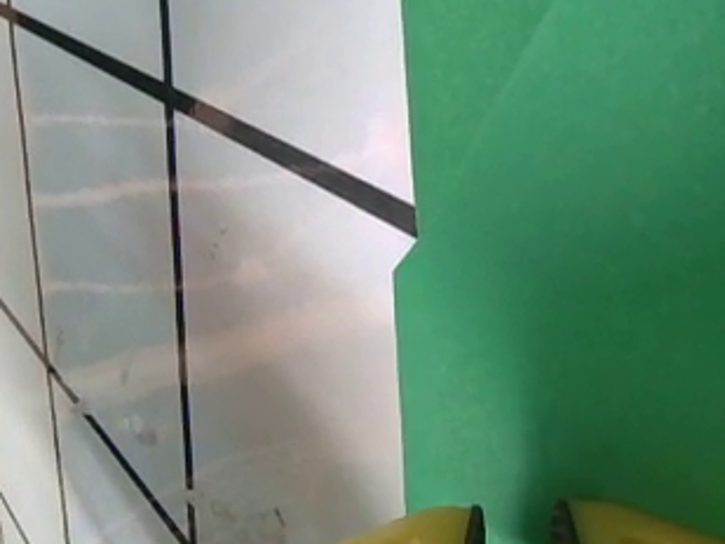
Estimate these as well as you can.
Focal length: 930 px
Farther one, the spot at [482, 1] or the spot at [221, 31]? -> The spot at [221, 31] is further.
What distance is the spot at [547, 517] from the camera at? (in m) -> The camera is 0.094 m from the spot at [547, 517].
Camera-to-spot at [120, 113] range? (in m) -> The spot at [120, 113] sits about 0.192 m away.
How far back from the lens is the spot at [346, 282]? (in m) -> It's about 0.130 m away.
How far is the spot at [364, 390] from me, looking through this camera? (in m) -> Somewhere near 0.133 m.
What is the Euclidean distance between the spot at [482, 1] and the spot at [120, 113]? (in m) -> 0.119 m or so.
